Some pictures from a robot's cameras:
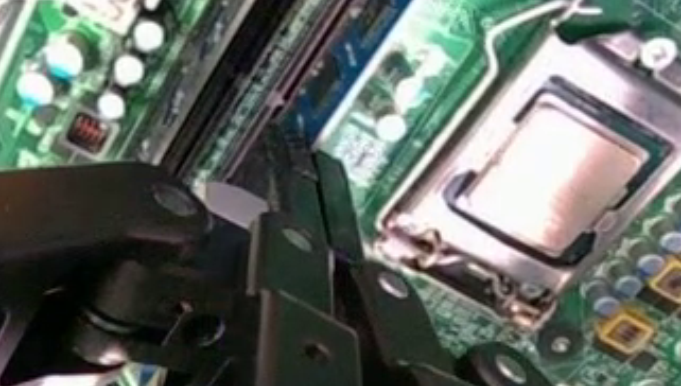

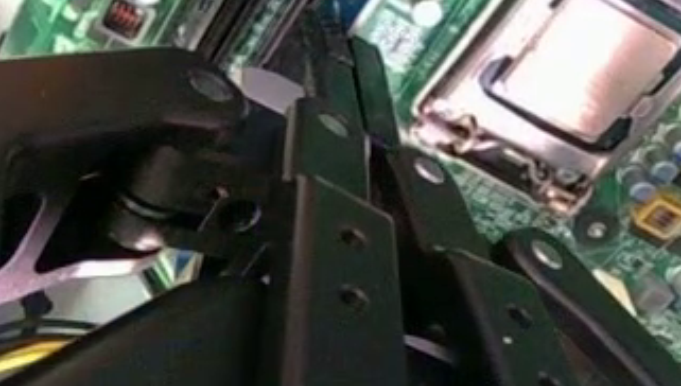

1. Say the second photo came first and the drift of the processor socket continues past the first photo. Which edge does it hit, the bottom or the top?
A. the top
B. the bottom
B
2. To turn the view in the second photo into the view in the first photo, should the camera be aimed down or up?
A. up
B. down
A
